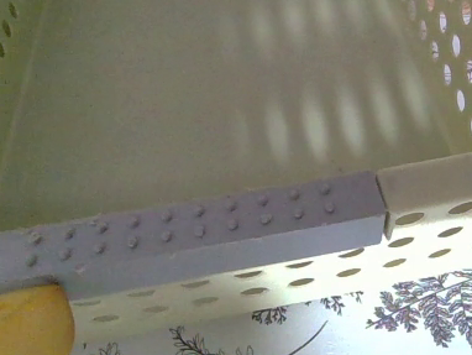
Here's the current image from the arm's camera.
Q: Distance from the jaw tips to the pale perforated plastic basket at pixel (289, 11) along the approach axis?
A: Approx. 19.5 centimeters.
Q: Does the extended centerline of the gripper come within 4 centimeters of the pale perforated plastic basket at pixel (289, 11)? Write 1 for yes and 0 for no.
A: 1
